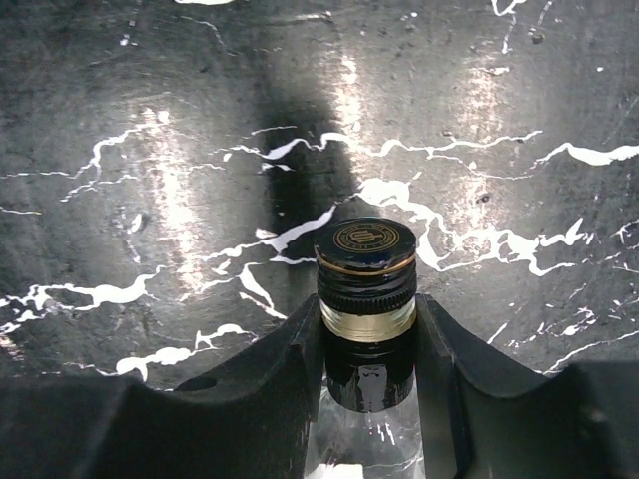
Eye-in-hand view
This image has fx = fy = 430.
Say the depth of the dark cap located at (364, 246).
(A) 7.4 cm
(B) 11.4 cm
B

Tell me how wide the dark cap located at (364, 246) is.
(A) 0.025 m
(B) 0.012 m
A

